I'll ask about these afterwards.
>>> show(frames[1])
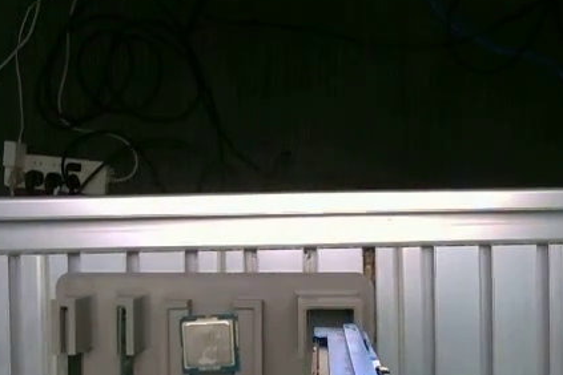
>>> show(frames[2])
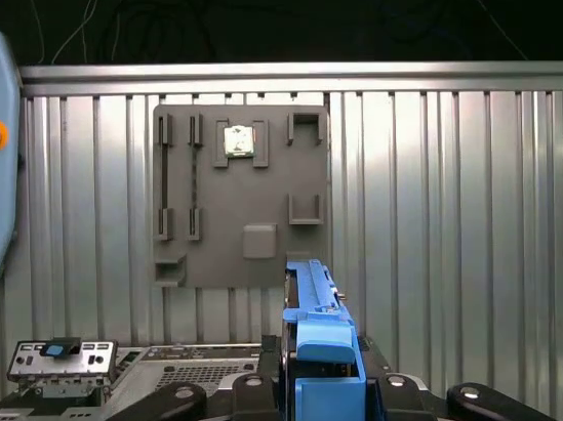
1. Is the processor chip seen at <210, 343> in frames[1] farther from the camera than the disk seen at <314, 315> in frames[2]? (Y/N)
Y.
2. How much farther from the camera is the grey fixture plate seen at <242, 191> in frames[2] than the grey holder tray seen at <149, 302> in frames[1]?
14.0 centimeters.
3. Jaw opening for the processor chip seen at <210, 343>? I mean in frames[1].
3.6 centimeters.
